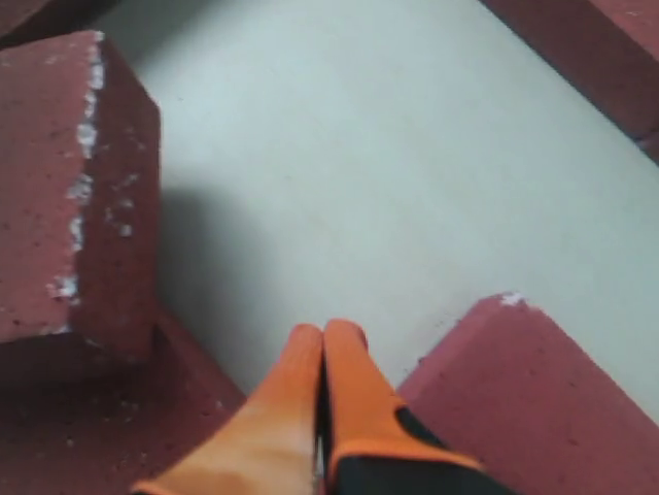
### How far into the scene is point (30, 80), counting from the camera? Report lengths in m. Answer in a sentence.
Seen from the camera, point (30, 80) lies at a depth of 0.180 m.

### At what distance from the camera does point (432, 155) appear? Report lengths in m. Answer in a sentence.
From where the picture was taken, point (432, 155) is about 0.269 m away.

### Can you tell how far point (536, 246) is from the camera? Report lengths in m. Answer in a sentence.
The camera sees point (536, 246) at a depth of 0.257 m.

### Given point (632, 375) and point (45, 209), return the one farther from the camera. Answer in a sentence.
For point (632, 375) versus point (45, 209), the deeper object is point (632, 375).

